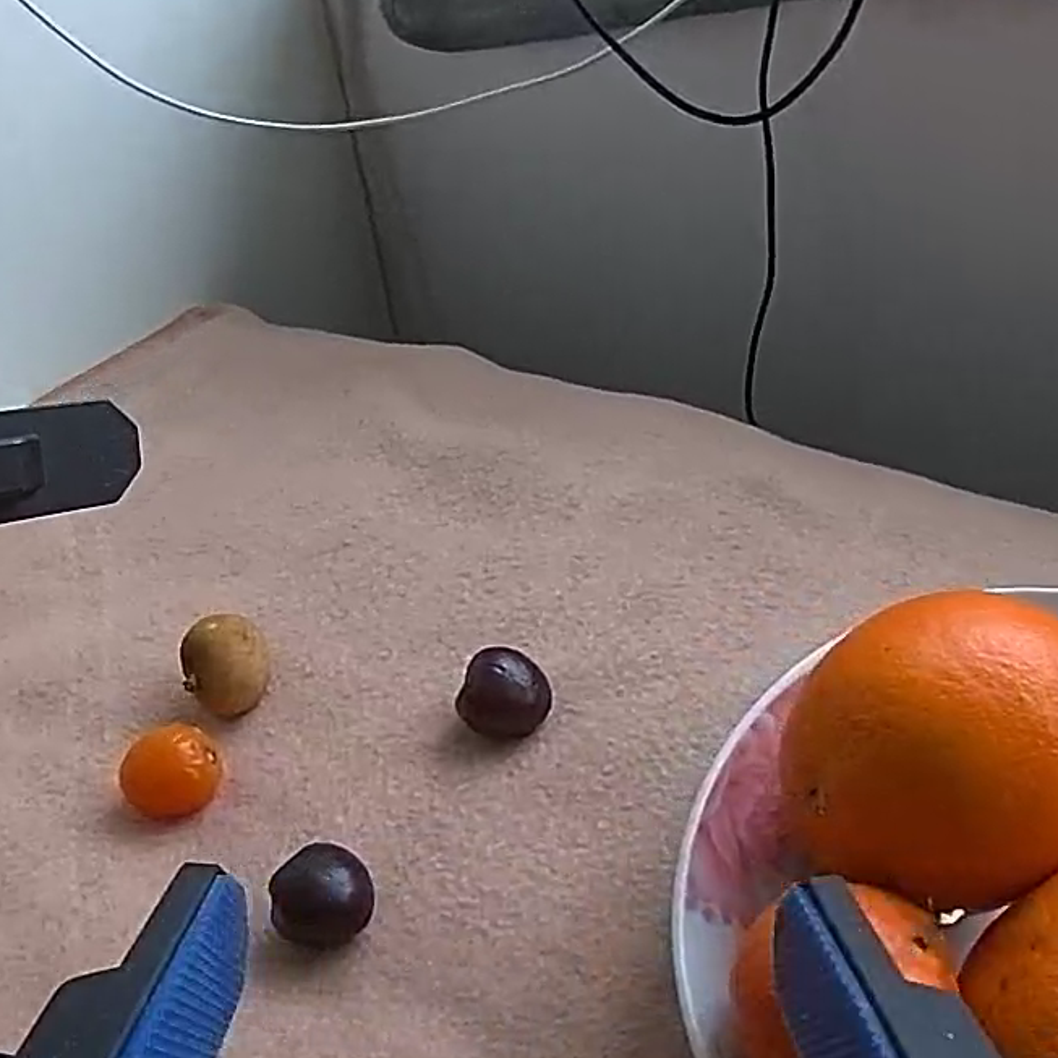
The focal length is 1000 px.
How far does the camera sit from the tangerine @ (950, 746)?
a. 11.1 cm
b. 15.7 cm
b
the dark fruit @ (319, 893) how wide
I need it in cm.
2.4 cm.
